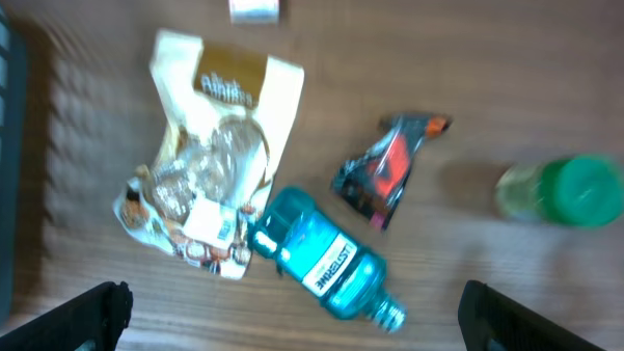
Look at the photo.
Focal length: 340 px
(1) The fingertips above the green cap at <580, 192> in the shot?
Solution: no
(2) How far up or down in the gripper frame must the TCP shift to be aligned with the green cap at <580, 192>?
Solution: down by 7 centimeters
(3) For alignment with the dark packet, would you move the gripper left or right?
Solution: right
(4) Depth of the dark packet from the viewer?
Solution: 35 centimeters
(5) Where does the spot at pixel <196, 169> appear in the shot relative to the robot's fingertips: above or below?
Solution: above
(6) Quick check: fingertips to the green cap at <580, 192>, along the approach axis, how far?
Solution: 19 centimeters
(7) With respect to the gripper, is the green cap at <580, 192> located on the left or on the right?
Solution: right
